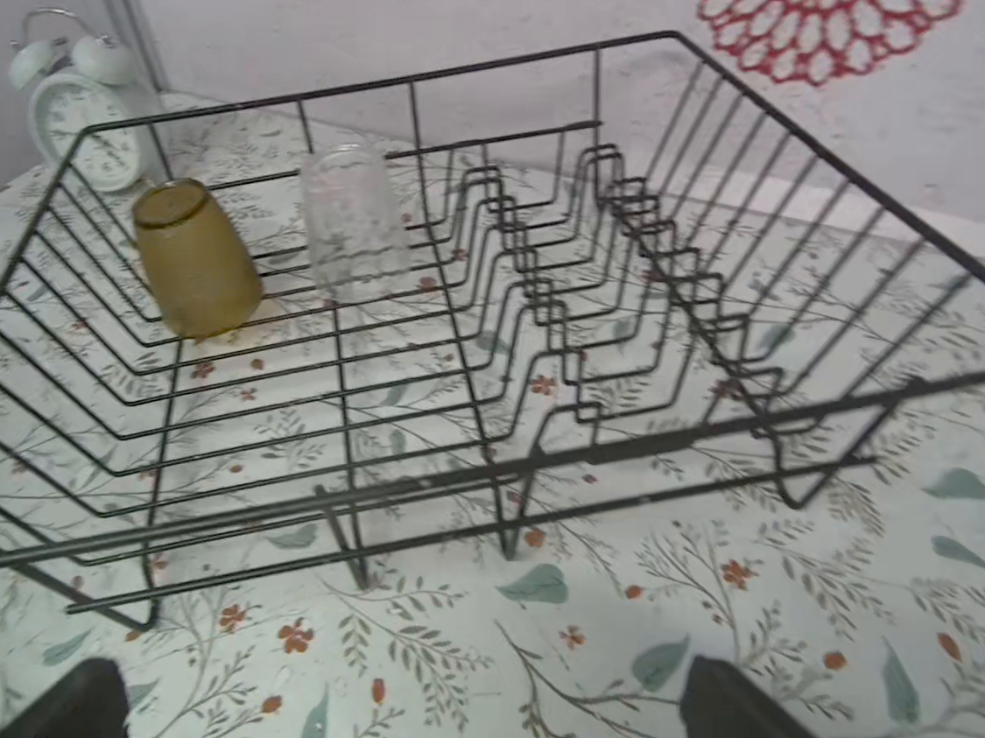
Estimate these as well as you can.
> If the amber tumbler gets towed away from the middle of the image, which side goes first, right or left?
left
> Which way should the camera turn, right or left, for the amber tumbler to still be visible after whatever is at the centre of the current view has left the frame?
left
